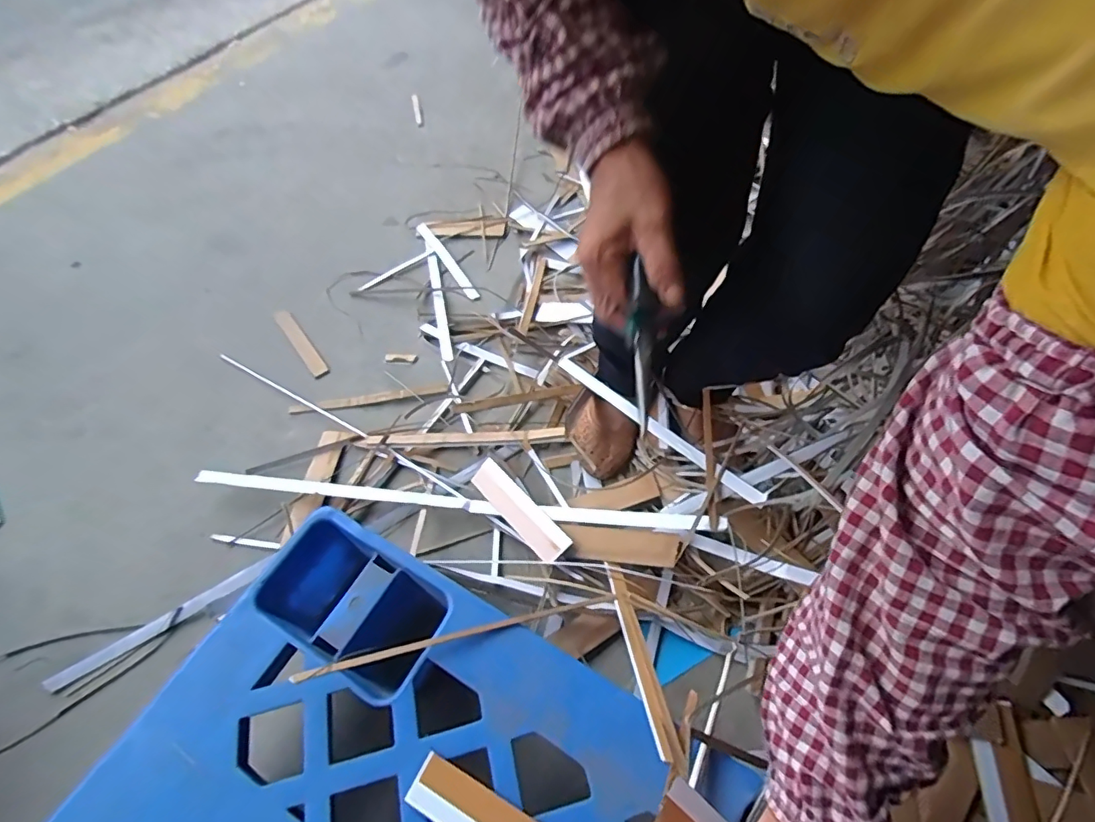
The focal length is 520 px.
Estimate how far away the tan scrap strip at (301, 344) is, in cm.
92.7
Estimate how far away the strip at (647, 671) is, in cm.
53.2
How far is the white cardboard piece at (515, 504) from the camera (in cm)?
71.6
